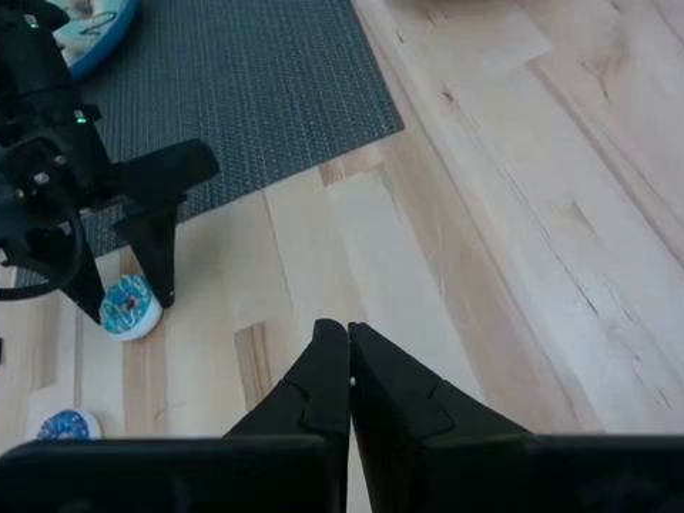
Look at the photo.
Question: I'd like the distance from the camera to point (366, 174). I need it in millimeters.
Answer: about 320 millimeters

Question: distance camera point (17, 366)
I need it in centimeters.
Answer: about 34 centimeters

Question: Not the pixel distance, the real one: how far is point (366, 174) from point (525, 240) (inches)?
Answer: about 4 inches

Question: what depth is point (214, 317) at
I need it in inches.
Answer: about 12 inches

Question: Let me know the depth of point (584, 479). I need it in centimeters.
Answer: about 4 centimeters

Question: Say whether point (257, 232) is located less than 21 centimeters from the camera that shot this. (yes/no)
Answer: no

